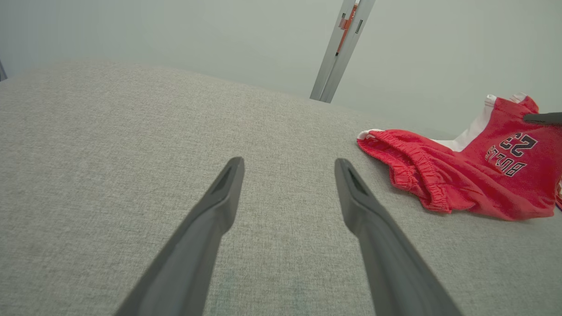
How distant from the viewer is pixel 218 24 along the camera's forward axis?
1.967ft

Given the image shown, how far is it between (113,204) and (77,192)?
0.099ft

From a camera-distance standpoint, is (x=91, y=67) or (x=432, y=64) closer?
(x=91, y=67)

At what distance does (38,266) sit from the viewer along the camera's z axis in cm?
12.8

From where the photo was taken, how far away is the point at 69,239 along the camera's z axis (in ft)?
0.47

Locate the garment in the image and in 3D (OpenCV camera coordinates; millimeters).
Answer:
(472, 179), at (224, 26, 255)

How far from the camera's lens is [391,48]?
64.4cm

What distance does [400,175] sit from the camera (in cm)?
24.1

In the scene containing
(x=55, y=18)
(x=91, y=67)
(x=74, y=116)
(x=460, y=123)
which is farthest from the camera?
(x=460, y=123)

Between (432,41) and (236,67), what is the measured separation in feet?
1.90

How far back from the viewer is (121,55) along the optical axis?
0.64m

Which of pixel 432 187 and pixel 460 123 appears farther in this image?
pixel 460 123

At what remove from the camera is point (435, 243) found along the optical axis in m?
0.21

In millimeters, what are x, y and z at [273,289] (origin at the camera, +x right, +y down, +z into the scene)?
(-5, 90, 153)

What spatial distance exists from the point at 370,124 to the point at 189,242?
38.1 cm

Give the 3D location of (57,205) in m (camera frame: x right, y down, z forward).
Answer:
(-0.160, 0.034, 0.156)

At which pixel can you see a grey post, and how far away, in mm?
(346, 45), 639 mm

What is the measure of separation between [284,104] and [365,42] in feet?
1.42

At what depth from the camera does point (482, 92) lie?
732 millimetres
